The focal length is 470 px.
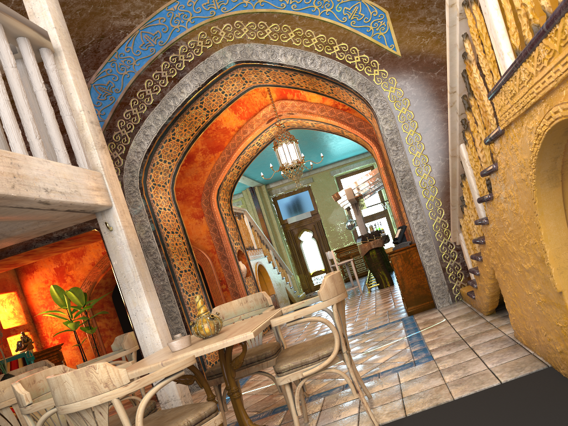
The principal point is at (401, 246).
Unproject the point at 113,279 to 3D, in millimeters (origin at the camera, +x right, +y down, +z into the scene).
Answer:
(-6339, 724, 10548)

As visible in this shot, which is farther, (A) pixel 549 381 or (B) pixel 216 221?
(B) pixel 216 221

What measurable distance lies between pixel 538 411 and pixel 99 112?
7.17 meters

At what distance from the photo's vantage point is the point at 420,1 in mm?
7036

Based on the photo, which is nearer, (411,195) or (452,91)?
(452,91)

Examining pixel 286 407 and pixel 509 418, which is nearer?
pixel 509 418

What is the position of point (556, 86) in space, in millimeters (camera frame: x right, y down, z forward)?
(695, -713, 2104)

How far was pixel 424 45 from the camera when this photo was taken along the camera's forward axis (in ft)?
23.1

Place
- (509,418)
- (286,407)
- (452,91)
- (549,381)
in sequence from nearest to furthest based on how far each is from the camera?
(509,418) < (549,381) < (452,91) < (286,407)

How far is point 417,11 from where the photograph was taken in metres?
7.04

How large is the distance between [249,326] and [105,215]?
2527 mm

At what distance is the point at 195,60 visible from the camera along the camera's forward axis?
22.6 feet

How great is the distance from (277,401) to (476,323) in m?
2.36

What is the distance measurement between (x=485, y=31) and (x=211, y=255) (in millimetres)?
8574

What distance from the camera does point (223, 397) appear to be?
13.9 ft

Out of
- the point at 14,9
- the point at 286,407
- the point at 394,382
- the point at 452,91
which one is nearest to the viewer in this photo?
the point at 452,91

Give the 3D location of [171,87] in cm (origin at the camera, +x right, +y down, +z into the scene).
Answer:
(-334, -233, 689)

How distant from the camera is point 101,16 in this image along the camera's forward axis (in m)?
6.82

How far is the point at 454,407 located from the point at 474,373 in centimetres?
58

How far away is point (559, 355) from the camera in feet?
10.8

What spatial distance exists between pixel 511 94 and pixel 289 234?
16.2 m

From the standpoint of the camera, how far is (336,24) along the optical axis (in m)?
6.96

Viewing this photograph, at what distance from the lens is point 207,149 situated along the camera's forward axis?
33.0ft
